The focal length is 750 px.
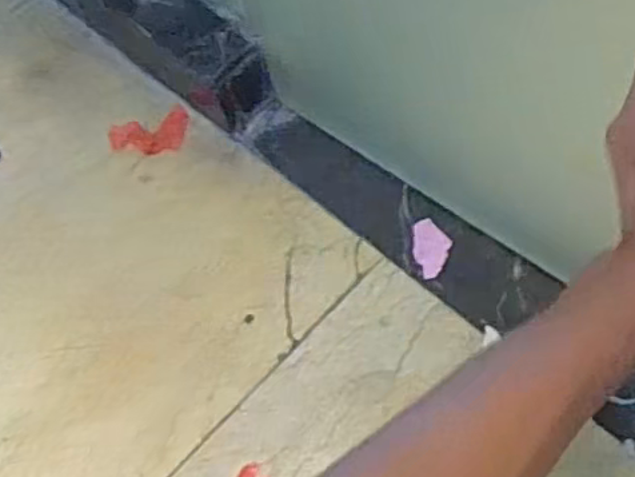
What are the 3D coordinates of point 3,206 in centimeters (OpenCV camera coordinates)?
(-31.1, -3.2, 75.7)

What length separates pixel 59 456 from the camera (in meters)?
0.628

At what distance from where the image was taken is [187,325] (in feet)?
2.303

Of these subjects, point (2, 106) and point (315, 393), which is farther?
point (2, 106)

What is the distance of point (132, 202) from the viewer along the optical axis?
771 mm

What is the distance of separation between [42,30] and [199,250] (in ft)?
1.103

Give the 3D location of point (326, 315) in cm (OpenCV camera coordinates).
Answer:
(0.8, 6.9, 68.2)

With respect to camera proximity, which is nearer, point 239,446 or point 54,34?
point 239,446

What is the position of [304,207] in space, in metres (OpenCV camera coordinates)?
(-0.012, -0.030, 0.732)

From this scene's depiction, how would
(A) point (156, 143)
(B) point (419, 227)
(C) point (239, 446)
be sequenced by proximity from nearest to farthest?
(C) point (239, 446), (B) point (419, 227), (A) point (156, 143)

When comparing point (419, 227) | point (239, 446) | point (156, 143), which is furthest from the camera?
point (156, 143)

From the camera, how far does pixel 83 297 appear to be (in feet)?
2.396

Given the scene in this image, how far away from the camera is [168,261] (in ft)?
2.433

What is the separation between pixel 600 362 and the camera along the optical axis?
286mm

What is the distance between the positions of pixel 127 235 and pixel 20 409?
0.194 meters

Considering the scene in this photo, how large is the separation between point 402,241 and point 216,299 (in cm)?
18.3

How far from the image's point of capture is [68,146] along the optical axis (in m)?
0.798

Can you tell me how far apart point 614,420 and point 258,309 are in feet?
1.052

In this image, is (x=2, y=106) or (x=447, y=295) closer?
(x=447, y=295)

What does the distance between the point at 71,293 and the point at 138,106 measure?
0.693 ft

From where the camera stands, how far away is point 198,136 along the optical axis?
0.787 m

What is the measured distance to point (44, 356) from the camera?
27.24 inches

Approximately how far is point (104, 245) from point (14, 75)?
0.789ft
